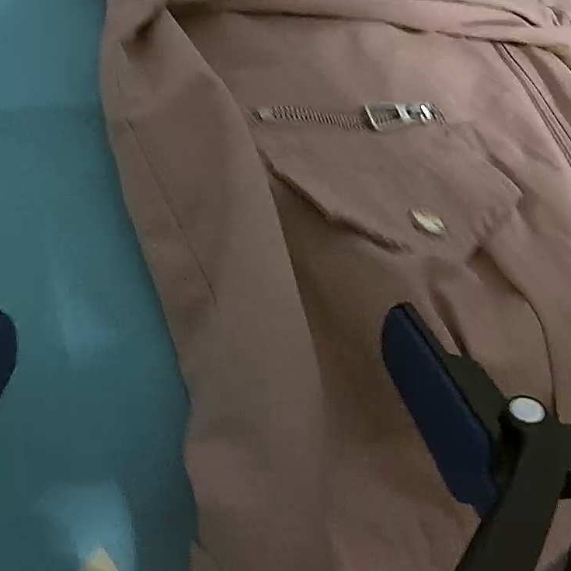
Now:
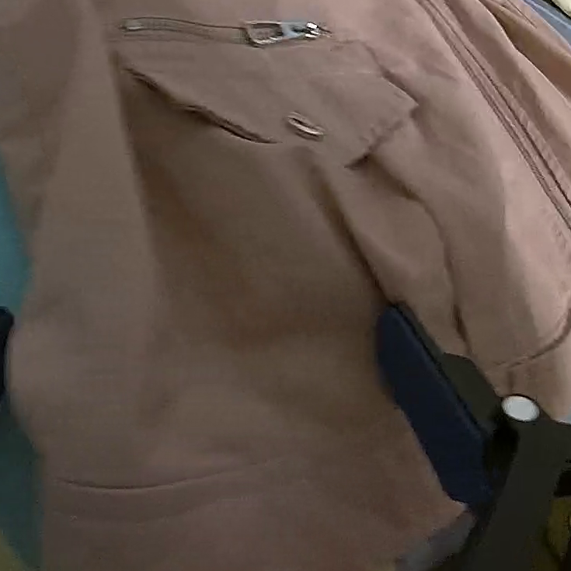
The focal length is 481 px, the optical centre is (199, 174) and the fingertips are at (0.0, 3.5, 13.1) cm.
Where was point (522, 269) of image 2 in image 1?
out of view
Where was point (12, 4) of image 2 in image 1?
[144, 88]
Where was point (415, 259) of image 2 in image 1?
[519, 351]
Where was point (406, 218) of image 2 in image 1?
[514, 315]
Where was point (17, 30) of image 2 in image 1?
[154, 119]
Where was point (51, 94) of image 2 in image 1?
[195, 193]
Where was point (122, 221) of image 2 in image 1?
[275, 333]
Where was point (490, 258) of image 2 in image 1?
out of view
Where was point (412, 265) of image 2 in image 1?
[516, 357]
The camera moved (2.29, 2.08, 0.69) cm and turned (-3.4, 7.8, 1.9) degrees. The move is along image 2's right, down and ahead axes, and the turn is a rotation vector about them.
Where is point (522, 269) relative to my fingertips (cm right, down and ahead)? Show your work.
In image 1: out of view, so can't triangulate
Estimated depth ≈ 13.7 cm
Right of the camera ≈ 11.2 cm
Down from the camera ≈ 3.3 cm
Offset = (right, down, depth) - fingertips = (11.2, 3.3, 13.7) - (0.0, 3.5, 13.1) = (11.2, -0.2, 0.6) cm
Would the fingertips close on that exact spot? no
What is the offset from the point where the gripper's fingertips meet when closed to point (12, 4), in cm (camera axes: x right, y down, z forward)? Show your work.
In image 1: (144, 88)
Lens distortion: too large to triangulate
Estimated depth ≈ 15.9 cm
Right of the camera ≈ -6.9 cm
Down from the camera ≈ -6.2 cm
Offset = (right, down, depth) - fingertips = (-6.9, -6.2, 15.9) - (0.0, 3.5, 13.1) = (-6.9, -9.7, 2.8) cm
Would the fingertips close on that exact spot? no
